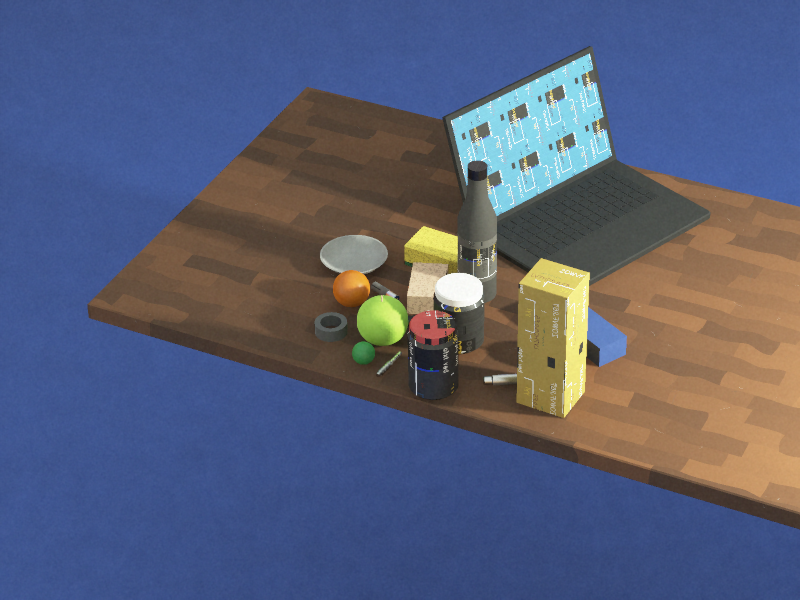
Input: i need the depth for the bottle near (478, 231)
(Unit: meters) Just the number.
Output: 3.41
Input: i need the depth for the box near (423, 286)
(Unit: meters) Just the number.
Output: 3.47
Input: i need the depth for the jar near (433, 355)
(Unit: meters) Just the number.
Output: 3.25
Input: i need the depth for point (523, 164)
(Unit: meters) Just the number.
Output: 3.67
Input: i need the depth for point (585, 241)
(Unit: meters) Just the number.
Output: 3.60
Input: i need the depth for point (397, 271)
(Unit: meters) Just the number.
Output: 3.56
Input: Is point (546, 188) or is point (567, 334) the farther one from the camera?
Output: point (546, 188)
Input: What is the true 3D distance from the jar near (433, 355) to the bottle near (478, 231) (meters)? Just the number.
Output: 0.25
